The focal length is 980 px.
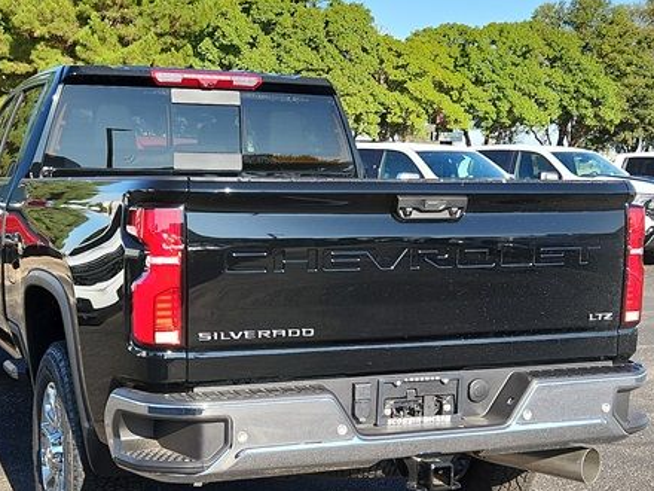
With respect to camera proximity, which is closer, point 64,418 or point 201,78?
point 64,418

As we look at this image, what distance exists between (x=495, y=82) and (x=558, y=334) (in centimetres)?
4126

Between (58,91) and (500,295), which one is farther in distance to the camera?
(58,91)

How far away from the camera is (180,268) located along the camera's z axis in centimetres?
309

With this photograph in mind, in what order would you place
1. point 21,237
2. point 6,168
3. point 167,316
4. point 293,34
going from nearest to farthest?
point 167,316 < point 21,237 < point 6,168 < point 293,34

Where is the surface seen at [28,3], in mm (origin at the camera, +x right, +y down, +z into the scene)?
(-9555, -7738, 31346)

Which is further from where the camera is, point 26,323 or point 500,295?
point 26,323

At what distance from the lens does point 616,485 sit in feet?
16.8

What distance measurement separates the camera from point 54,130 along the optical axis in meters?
4.82

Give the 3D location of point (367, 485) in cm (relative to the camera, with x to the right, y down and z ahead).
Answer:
(21, 123, 496)

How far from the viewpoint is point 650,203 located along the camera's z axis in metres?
16.1

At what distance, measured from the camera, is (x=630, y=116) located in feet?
168

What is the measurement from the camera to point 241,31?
3447 cm

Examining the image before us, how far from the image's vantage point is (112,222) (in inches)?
128

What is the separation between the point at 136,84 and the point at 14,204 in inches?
36.0

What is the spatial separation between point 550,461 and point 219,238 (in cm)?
164

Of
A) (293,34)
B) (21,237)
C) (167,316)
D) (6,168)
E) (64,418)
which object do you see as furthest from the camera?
(293,34)

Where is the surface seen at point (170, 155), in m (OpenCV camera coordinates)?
(-0.82, -0.47, 5.09)

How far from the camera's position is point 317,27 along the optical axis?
1416 inches

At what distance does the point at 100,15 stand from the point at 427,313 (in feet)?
102

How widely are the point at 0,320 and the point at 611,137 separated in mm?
51111

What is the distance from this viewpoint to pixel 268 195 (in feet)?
10.5

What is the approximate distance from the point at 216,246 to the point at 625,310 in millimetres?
1703
